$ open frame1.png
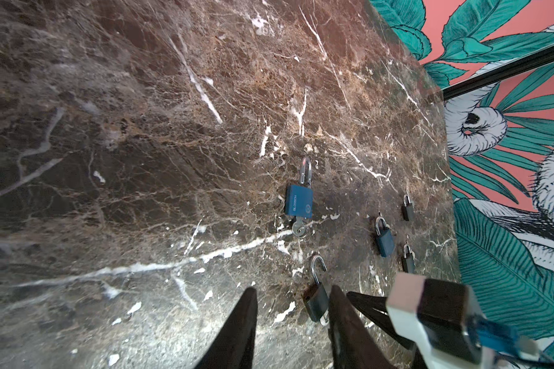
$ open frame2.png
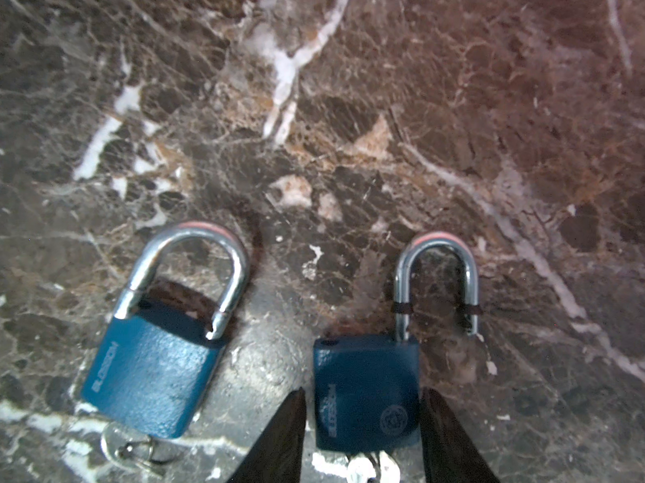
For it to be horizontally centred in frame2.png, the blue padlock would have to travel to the right.
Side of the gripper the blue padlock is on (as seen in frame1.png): right
